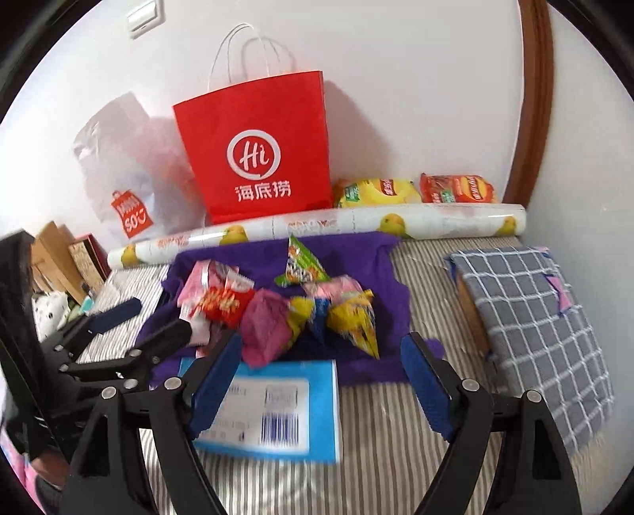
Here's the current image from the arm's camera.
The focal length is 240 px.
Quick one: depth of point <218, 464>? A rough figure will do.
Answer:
Approximately 0.17 metres.
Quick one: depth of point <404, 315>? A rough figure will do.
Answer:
Approximately 0.26 metres.
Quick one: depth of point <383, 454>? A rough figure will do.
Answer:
Approximately 0.18 metres.
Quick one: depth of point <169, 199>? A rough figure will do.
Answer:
Approximately 0.36 metres.
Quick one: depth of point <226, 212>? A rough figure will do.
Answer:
Approximately 0.41 metres.
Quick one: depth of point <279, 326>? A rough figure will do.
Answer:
Approximately 0.24 metres.
